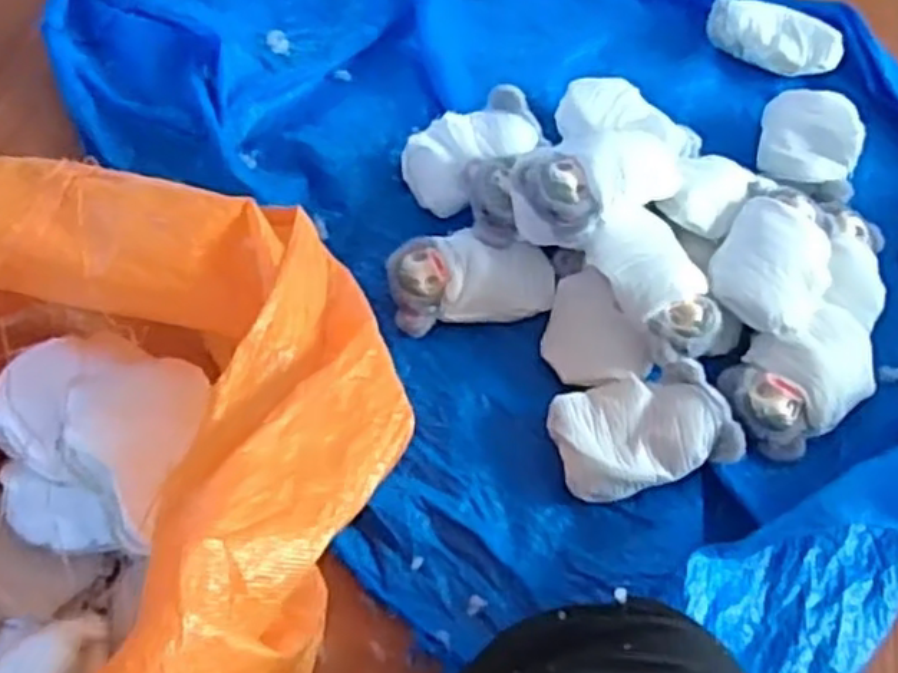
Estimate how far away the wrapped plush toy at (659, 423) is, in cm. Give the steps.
Endpoints: (560, 461), (729, 403)
True size ≈ 18.3 cm
Size in the image = sqrt((729 - 560)^2 + (461 - 403)^2) = 179 px
Focal length ≈ 910 px
Distance from the camera = focal length * true size / size in the image = 910 * 18.3 / 179 = 93.0 cm
